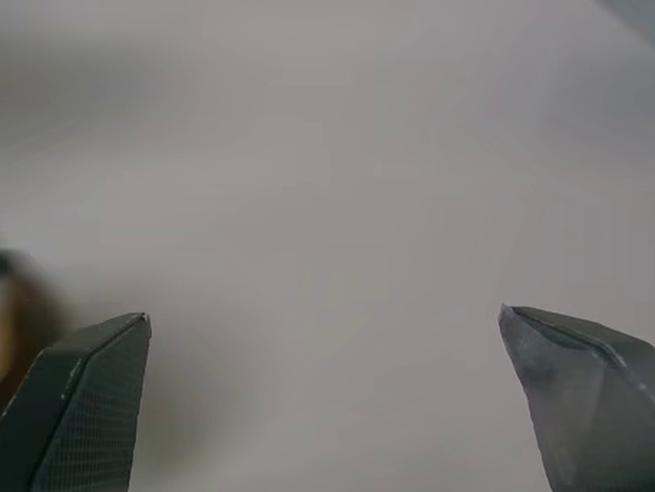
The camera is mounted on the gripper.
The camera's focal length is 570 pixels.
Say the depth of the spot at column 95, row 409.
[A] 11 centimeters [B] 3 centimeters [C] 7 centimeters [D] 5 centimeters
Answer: [C] 7 centimeters
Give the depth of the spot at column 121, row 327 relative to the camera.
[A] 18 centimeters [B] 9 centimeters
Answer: [B] 9 centimeters
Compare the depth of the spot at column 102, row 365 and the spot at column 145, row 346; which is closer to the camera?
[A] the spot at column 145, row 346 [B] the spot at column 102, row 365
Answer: [B] the spot at column 102, row 365
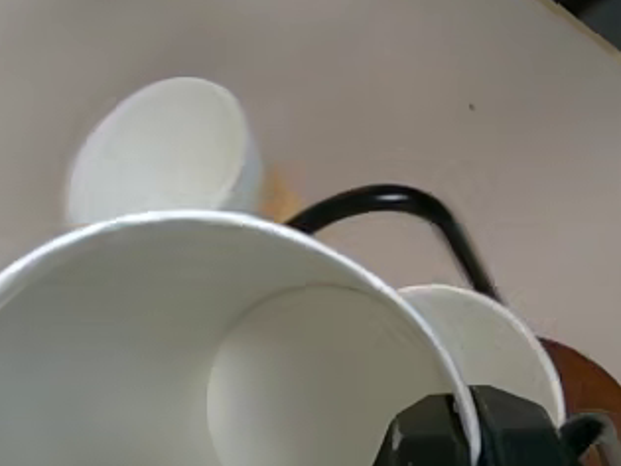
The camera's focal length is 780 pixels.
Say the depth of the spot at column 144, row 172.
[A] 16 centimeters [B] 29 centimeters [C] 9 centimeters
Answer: [B] 29 centimeters
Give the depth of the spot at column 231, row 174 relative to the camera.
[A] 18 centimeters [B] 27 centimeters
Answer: [B] 27 centimeters
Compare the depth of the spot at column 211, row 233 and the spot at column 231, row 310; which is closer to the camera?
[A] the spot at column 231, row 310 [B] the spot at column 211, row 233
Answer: [B] the spot at column 211, row 233
